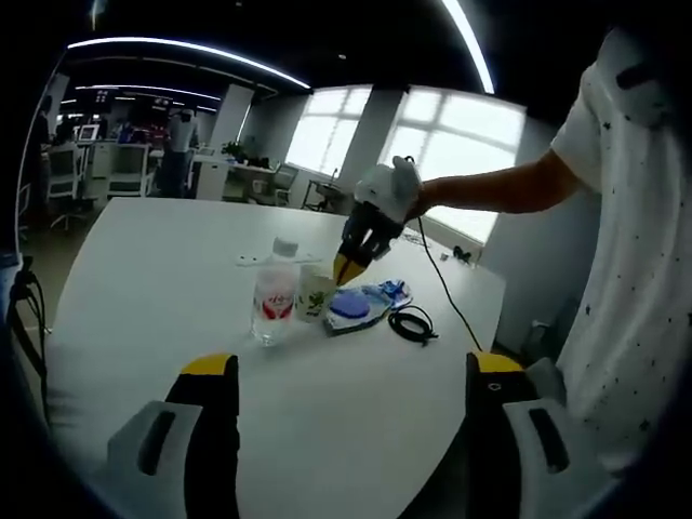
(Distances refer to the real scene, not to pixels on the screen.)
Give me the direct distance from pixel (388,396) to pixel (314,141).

14.6 ft

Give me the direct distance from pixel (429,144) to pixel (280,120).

12.7 ft

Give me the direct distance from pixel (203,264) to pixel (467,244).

8.1 ft

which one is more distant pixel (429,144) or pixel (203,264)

Pixel (429,144)

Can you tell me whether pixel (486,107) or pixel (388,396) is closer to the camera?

Pixel (388,396)

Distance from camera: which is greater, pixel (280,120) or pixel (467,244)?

Pixel (280,120)

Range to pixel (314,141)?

12.9 ft

